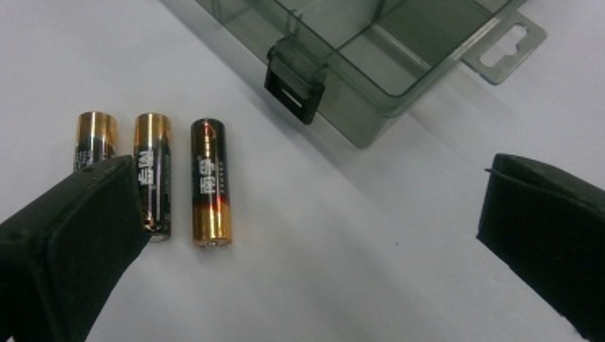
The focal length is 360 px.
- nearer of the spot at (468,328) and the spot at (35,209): the spot at (35,209)
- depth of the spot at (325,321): 126 mm
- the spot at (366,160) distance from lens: 156 mm
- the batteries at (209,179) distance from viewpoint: 129 mm
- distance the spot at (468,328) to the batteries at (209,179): 110 mm
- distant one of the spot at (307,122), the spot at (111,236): the spot at (307,122)
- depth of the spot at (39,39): 158 mm
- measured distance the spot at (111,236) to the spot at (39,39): 140 mm
